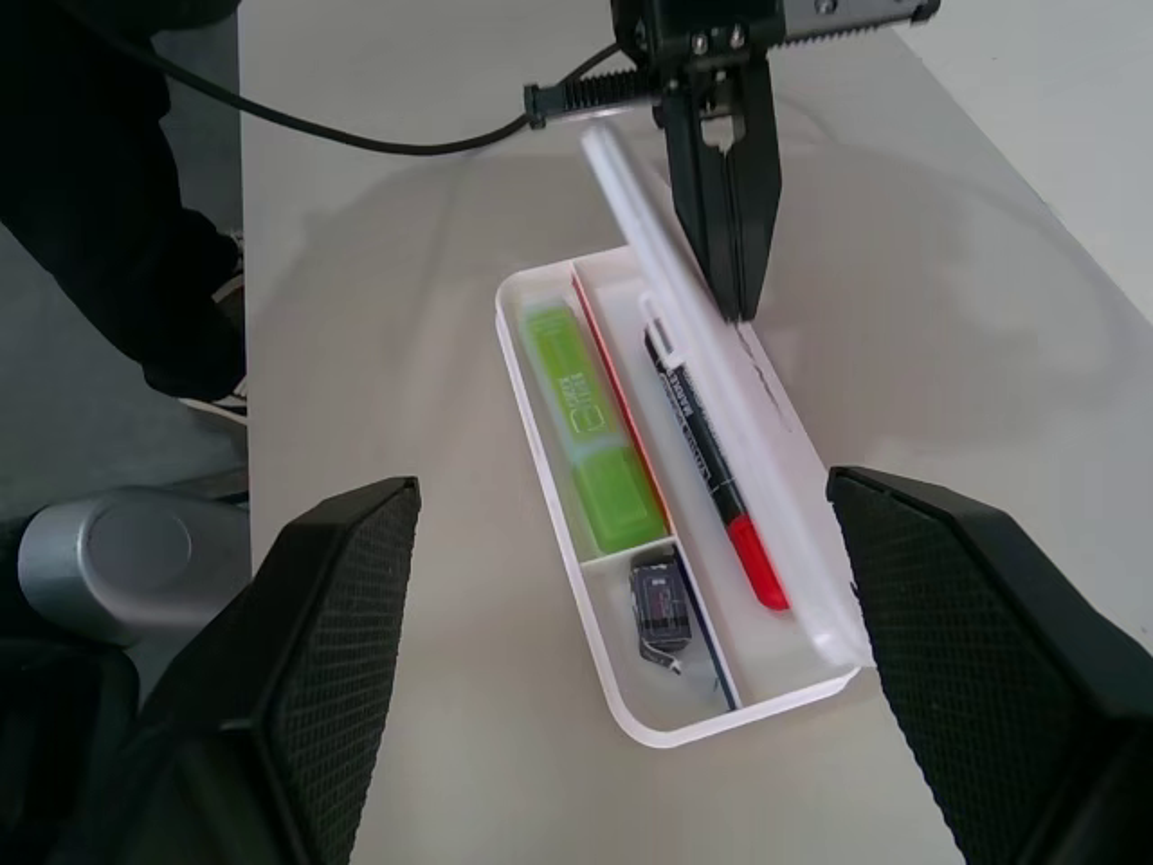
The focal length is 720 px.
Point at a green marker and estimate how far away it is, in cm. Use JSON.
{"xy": [609, 478], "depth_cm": 26.2}
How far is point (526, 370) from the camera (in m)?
0.295
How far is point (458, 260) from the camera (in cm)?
34.3
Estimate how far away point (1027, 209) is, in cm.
35.3
